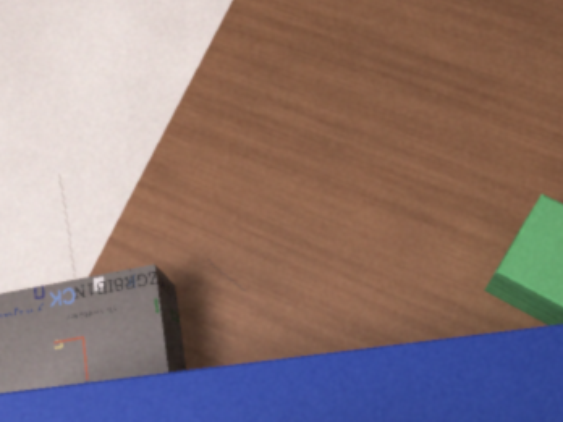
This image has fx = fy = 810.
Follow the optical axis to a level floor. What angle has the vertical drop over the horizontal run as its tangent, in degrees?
71°

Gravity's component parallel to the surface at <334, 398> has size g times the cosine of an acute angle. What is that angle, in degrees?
73°

